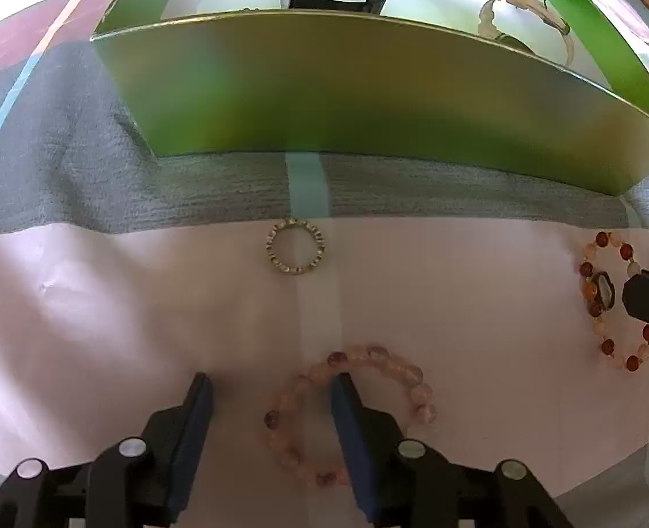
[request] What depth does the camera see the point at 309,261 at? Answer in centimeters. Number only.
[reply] 13.4
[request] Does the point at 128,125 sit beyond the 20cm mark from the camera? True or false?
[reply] False.
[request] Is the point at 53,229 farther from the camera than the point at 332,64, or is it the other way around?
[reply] point at 53,229
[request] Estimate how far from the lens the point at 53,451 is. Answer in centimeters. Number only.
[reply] 9.5
